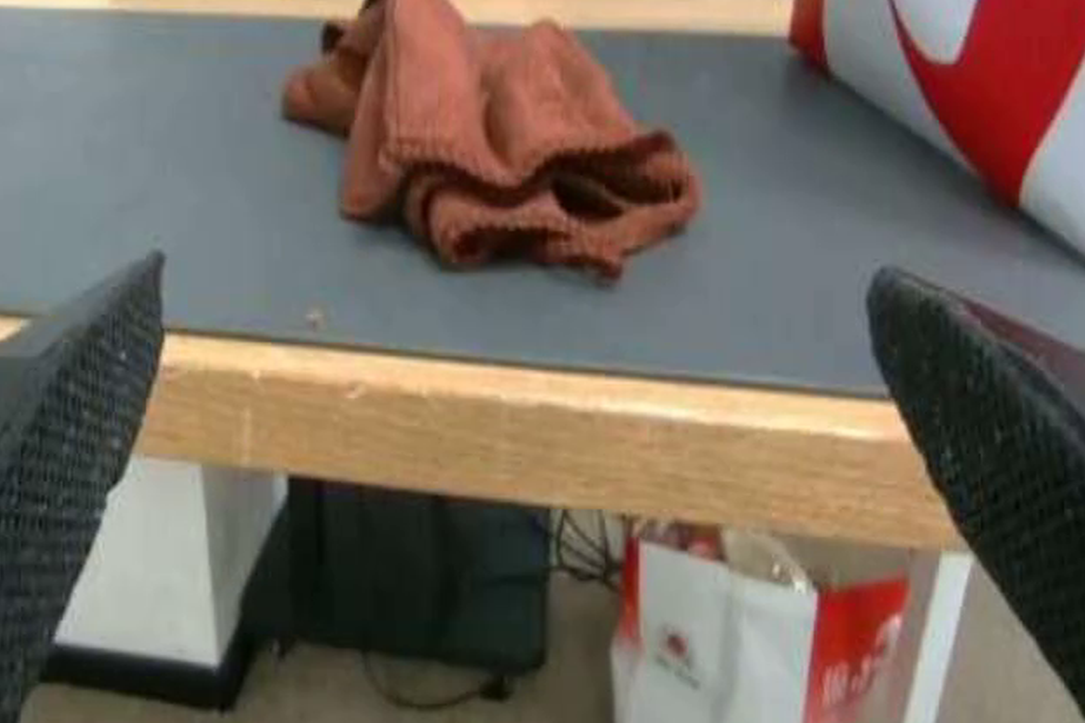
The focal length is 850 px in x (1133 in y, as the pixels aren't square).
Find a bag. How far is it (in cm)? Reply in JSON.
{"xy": [748, 668], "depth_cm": 91.0}
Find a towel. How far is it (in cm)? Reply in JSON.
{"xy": [492, 138], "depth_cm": 27.2}
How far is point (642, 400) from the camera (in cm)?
19.4
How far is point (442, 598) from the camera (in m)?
1.181
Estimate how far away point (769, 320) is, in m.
0.222
